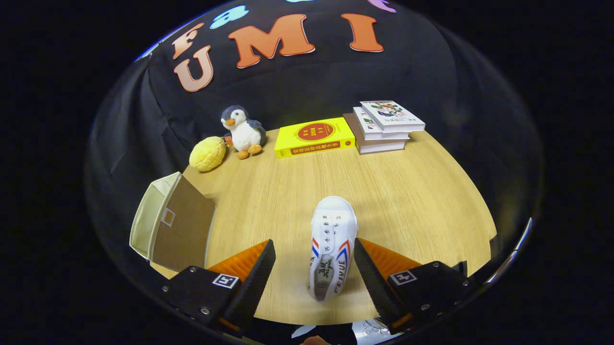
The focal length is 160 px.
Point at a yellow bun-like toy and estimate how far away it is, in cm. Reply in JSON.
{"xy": [207, 154], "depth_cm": 51.0}
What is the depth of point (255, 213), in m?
0.373
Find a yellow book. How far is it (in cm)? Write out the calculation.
Location: (324, 134)
Edges: (275, 142), (351, 131)
Size in pixels = √((351 - 275)² + (142 - 131)²) = 77 px
Real size ≈ 26.4 cm
Distance = focal length · real size / size in pixels = 160 · 26.4 / 77 = 54.9 cm
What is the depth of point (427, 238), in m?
0.238
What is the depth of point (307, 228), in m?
0.321
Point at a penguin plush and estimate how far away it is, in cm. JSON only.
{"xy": [248, 133], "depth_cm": 52.5}
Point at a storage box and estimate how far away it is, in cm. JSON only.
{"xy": [180, 206], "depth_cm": 26.2}
